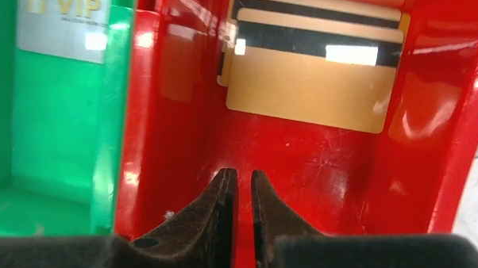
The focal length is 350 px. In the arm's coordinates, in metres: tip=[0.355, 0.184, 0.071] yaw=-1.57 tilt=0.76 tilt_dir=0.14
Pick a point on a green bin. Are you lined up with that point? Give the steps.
Green bin: at (21, 86)
Spot straight below the gripper: (259, 155)
Error right in the picture ~ -0.146 m
Error up in the picture ~ 0.042 m
Picture right, in the arm's axes = (cos(yaw), sin(yaw)) = (cos(-1.57), sin(-1.57)) = (0.001, -1.000)
Picture up, in the arm's axes = (-sin(yaw), cos(yaw)) = (1.000, 0.001)
Move = error right * picture right + error up * picture up = -0.146 * (0.001, -1.000) + 0.042 * (1.000, 0.001) = (0.042, 0.146) m
New position = tip + move = (0.355, 0.184) + (0.042, 0.146) = (0.397, 0.330) m
Distance to move = sqrt(0.042**2 + 0.146**2) = 0.152 m
Lined up (within 0.02 m)? 0.152 >= 0.02, so no
